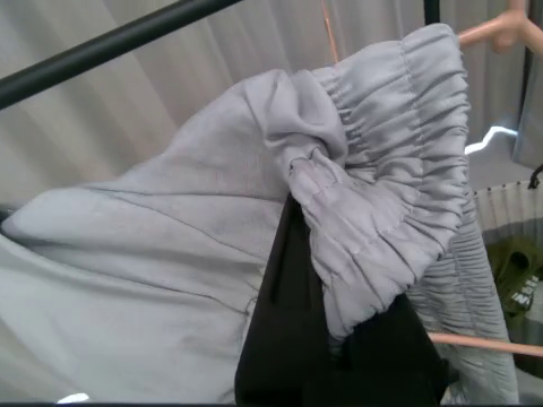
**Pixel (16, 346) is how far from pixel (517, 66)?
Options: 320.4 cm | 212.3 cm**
212.3 cm

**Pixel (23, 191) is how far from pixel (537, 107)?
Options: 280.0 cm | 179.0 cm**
179.0 cm

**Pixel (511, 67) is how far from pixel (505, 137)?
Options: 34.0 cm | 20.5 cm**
34.0 cm

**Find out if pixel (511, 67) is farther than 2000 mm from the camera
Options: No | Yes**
No

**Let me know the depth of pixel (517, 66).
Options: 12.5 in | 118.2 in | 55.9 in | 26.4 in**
55.9 in

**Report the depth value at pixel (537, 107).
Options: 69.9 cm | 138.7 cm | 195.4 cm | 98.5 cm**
138.7 cm

